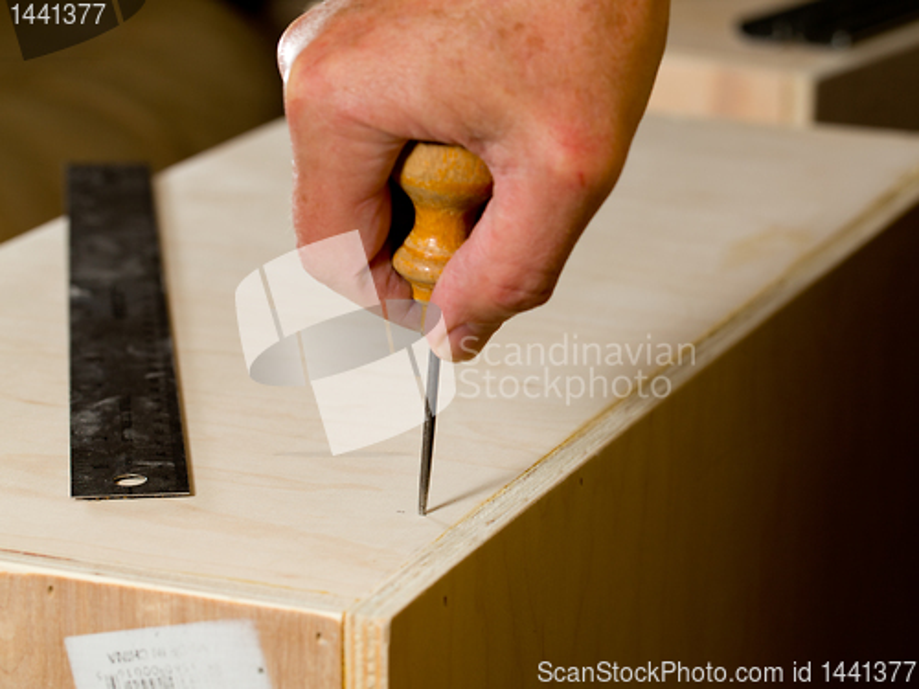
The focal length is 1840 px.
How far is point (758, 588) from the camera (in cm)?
70.6
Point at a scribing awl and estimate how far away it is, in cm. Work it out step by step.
Pixel: (438, 239)
Opposite edges: (419, 511), (442, 144)
Size in the image = √((442 - 419)² + (511 - 144)²) = 368 px
True size ≈ 9.8 cm
Depth = focal length · true size / size in the image = 1840 · 9.8 / 368 = 49.0 cm
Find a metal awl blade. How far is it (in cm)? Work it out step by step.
Pixel: (429, 432)
Opposite edges: (421, 515), (434, 353)
Size in the image = √((434 - 421)² + (515 - 353)²) = 163 px
True size ≈ 4.7 cm
Depth = focal length · true size / size in the image = 1840 · 4.7 / 163 = 53.1 cm
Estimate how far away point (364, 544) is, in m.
0.520
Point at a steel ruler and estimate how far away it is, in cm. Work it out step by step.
Pixel: (118, 342)
Opposite edges: (107, 166), (129, 496)
Size in the image = √((129 - 107)² + (496 - 166)²) = 331 px
True size ≈ 11.7 cm
Depth = focal length · true size / size in the image = 1840 · 11.7 / 331 = 65.0 cm
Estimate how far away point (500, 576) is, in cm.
52.9
